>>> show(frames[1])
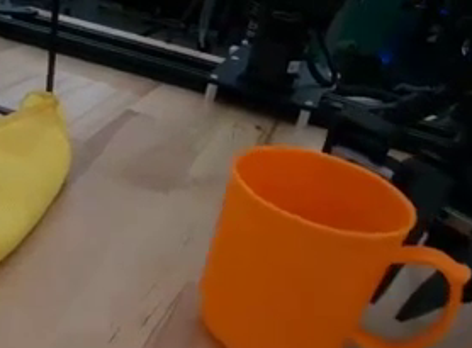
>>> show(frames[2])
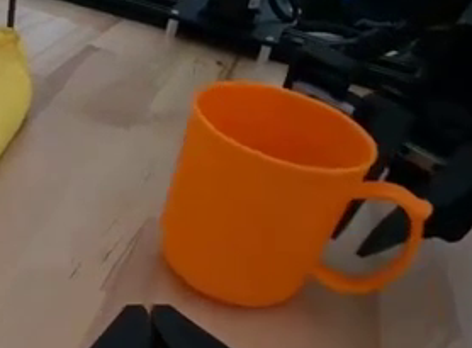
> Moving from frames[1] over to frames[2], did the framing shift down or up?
down
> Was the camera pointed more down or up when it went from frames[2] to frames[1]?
up
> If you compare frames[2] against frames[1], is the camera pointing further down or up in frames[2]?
down
